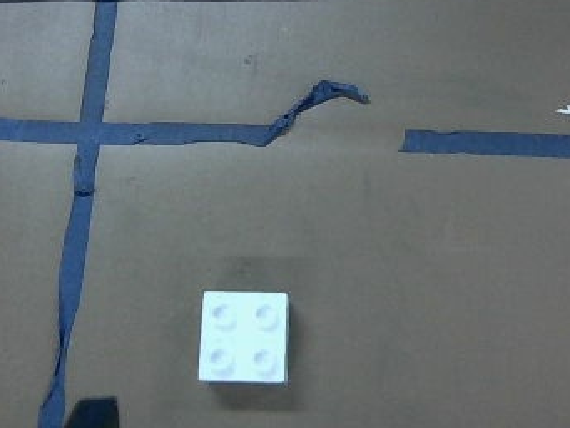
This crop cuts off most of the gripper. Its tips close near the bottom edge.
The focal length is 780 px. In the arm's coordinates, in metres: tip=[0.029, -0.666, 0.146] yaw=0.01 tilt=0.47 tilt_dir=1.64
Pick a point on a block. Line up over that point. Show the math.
Block: pixel (244, 323)
Where the gripper would land: (340, 422)
Offset right in the image ~ -0.035 m
Offset up in the image ~ 0.034 m
Image right, in the arm's axes = (cos(yaw), sin(yaw)) = (cos(0.01), sin(0.01)) = (1.000, 0.010)
Image up, in the arm's axes = (-sin(yaw), cos(yaw)) = (-0.010, 1.000)
Move = offset right * image right + offset up * image up = -0.035 * (1.000, 0.010) + 0.034 * (-0.010, 1.000) = (-0.035, 0.034) m
New position = tip + move = (0.029, -0.666) + (-0.035, 0.034) = (-0.006, -0.632) m
Length of the move = sqrt((-0.035)**2 + 0.034**2) = 0.049 m
Lined up to begin with (within 0.02 m)? 0.049 >= 0.02, so no
